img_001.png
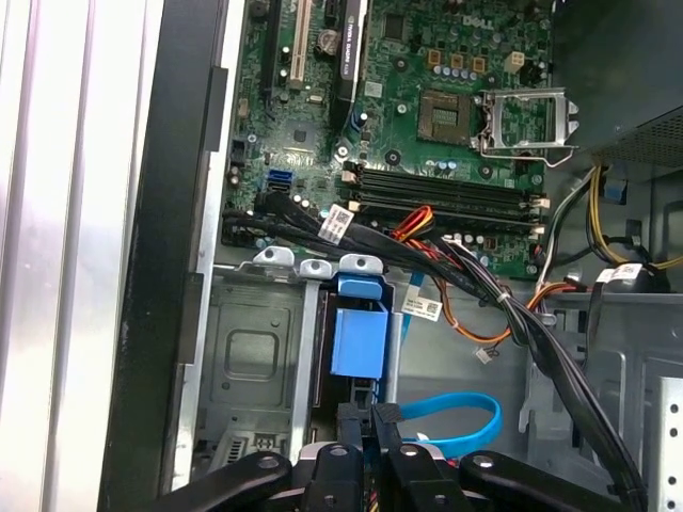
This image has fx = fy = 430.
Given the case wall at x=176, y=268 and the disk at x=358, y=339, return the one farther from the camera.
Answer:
the disk
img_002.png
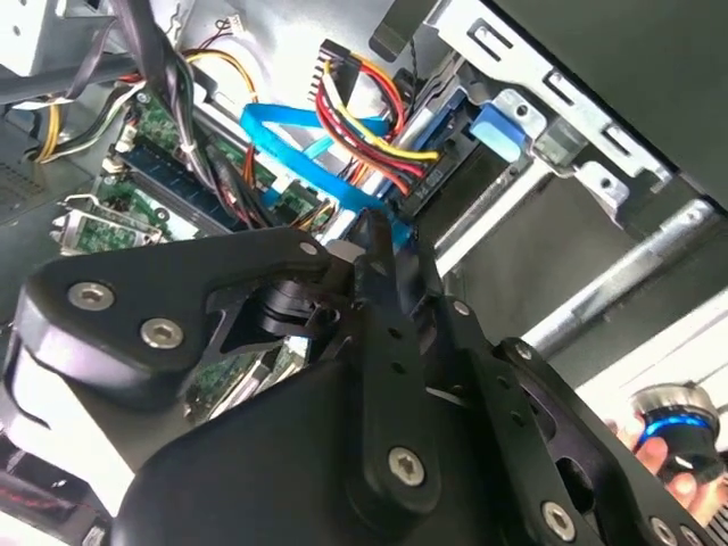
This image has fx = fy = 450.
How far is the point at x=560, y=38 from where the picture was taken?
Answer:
110 millimetres
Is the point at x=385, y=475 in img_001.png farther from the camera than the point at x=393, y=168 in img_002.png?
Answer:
nope
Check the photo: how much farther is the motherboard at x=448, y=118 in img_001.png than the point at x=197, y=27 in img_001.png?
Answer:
179 millimetres
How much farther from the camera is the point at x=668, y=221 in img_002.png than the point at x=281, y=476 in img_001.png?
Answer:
31 millimetres
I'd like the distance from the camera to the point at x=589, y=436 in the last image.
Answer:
96 millimetres
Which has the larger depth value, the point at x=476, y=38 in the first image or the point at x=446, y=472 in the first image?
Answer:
the point at x=476, y=38 in the first image
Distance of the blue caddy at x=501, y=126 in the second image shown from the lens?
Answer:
134 millimetres
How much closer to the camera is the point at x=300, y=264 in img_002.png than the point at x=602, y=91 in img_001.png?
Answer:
188 millimetres
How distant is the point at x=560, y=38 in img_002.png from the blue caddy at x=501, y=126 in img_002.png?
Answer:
29 millimetres
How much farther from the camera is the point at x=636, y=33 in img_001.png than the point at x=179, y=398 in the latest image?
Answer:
197 millimetres
